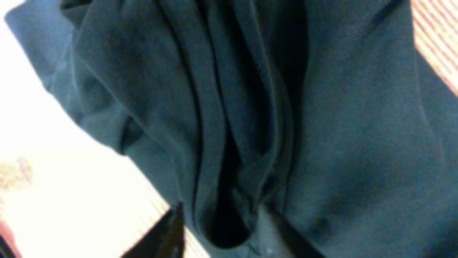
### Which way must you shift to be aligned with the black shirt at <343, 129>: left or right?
right

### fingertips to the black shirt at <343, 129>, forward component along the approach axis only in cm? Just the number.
1.3

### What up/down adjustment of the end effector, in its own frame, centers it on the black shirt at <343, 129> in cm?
up 3.2

